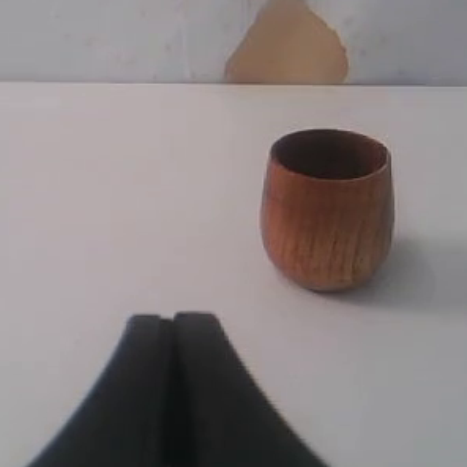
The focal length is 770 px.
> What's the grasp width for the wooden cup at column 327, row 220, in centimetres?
Around 7.2 centimetres, I'd say.
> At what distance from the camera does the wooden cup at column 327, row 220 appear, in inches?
About 16.5 inches.
